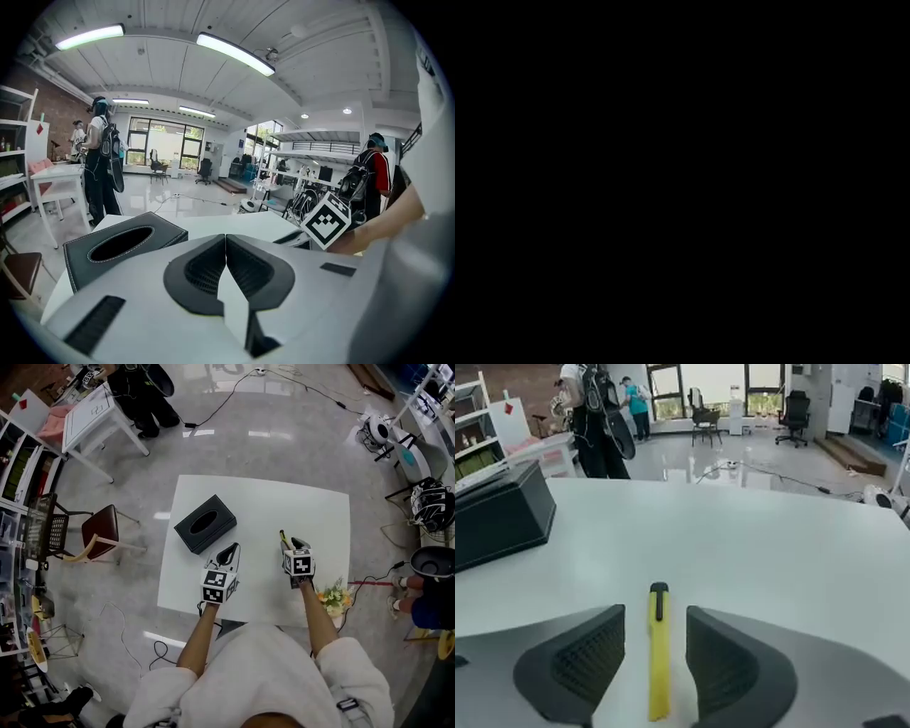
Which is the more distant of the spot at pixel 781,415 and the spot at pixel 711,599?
the spot at pixel 781,415

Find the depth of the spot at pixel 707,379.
3.53 metres

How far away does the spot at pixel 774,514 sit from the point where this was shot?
0.25 metres

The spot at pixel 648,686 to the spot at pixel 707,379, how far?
5.39 metres

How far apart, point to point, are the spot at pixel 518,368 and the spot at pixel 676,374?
3.66 metres

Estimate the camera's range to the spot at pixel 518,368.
1.67 metres

